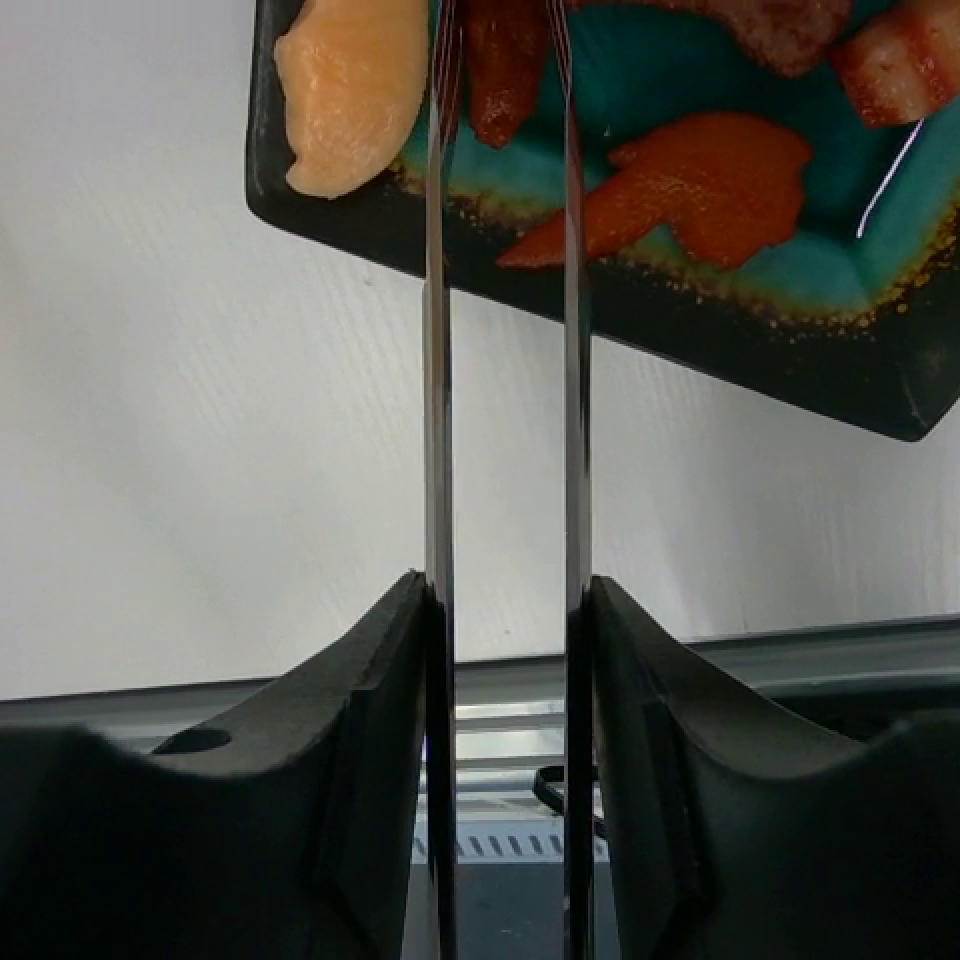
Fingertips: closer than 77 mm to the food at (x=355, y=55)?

No

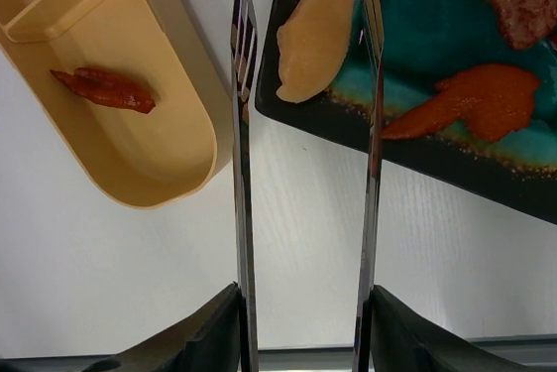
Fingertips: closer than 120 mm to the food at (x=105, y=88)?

No

